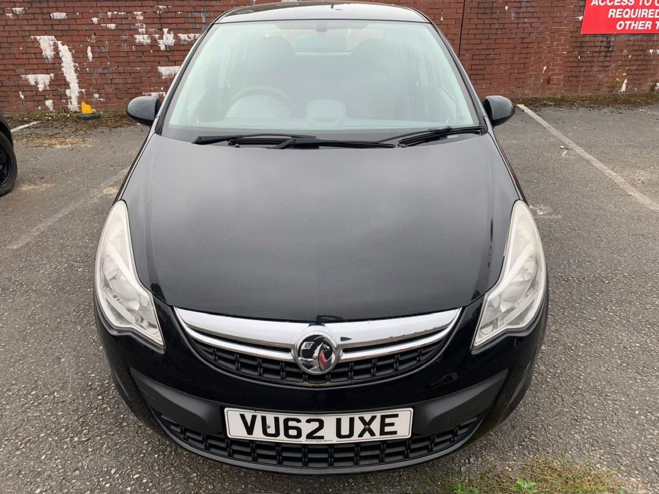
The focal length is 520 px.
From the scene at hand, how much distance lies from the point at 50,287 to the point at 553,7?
25.8 feet

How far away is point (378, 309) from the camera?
1501 mm

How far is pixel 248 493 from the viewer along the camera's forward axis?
1.81 metres

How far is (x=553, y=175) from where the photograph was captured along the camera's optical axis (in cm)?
496

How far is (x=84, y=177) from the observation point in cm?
511

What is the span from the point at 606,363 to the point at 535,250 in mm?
1009

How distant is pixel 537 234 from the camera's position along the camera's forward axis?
6.19 ft

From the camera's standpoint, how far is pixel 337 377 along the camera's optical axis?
4.88 feet

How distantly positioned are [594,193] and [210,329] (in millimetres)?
4039

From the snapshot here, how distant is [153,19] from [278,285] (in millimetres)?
7124

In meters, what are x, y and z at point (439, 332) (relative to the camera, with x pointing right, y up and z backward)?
(0.32, -0.25, -1.51)

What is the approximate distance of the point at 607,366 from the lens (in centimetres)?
240

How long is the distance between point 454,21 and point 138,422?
7458 mm

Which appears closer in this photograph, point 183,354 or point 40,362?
point 183,354

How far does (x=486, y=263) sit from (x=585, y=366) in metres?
1.13

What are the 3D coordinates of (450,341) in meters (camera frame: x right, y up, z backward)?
(0.35, -0.27, -1.52)

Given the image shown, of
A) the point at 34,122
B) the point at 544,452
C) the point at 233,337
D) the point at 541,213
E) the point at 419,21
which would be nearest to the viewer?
the point at 233,337

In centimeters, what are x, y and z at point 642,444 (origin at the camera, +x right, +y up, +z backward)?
(118, -74, -197)

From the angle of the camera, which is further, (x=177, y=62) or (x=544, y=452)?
(x=177, y=62)

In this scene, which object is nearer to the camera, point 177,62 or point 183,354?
point 183,354

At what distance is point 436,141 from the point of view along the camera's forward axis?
7.39 feet

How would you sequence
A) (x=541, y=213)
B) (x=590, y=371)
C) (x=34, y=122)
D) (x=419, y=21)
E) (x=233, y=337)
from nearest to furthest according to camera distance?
(x=233, y=337) < (x=590, y=371) < (x=419, y=21) < (x=541, y=213) < (x=34, y=122)

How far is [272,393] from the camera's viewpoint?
1.50 meters
